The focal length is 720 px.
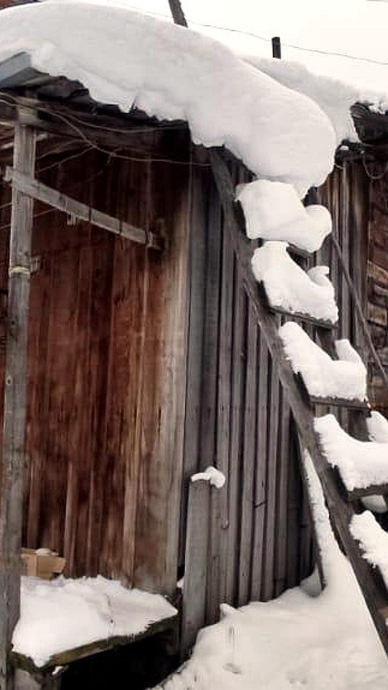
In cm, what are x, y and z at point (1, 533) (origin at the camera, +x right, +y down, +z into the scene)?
(-110, 108, 412)

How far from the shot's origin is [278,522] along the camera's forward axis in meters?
5.77

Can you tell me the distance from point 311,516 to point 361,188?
3257mm

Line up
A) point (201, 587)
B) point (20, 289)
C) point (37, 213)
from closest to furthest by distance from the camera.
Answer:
point (20, 289) → point (201, 587) → point (37, 213)

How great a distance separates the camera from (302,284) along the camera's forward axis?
14.8 ft

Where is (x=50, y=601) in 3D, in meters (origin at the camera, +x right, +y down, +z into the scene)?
(-0.90, 1.61, 4.52)

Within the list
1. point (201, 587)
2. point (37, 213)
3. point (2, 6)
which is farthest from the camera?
point (2, 6)

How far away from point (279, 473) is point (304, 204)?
7.56 ft

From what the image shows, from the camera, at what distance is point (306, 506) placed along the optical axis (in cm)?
600

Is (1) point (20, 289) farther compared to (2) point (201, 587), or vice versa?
(2) point (201, 587)

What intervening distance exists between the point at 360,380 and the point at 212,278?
56.2 inches

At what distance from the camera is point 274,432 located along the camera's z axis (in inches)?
228

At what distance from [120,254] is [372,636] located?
3.23m

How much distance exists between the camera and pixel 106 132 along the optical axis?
4730 millimetres

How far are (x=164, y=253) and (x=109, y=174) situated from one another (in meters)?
0.91

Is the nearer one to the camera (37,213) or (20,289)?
(20,289)

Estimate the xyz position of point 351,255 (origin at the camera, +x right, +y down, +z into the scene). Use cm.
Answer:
(149, -85, 680)

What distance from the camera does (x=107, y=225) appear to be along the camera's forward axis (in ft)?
15.9

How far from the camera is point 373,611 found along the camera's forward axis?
3.67 m

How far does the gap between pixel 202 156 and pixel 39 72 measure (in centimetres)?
159

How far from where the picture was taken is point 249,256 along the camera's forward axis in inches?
181

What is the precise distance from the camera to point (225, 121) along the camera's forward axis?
15.0 ft
